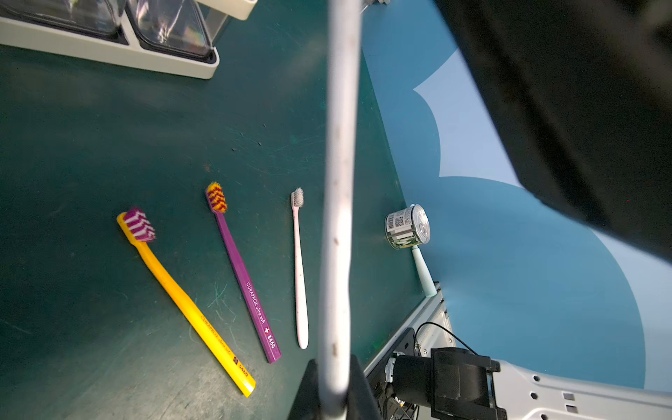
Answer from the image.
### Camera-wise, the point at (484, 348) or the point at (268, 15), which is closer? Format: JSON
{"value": "point at (268, 15)"}

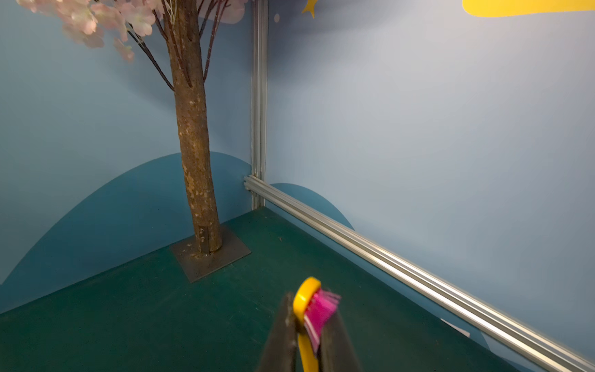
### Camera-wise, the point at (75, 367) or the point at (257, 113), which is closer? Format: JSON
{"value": "point at (75, 367)"}

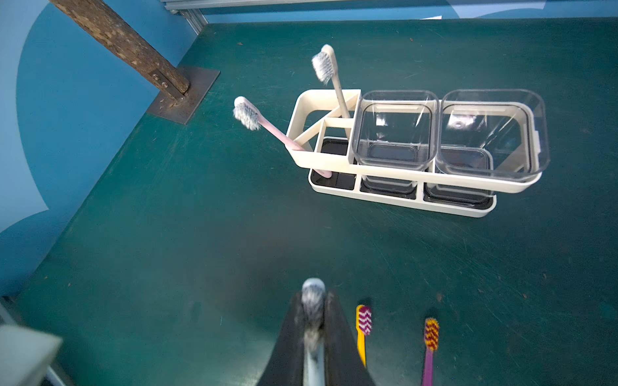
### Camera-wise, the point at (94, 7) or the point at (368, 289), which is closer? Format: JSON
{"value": "point at (368, 289)"}

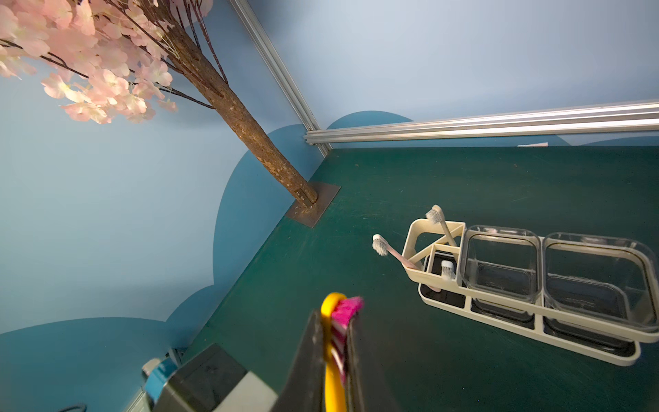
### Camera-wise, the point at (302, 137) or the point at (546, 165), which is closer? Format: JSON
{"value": "point at (546, 165)"}

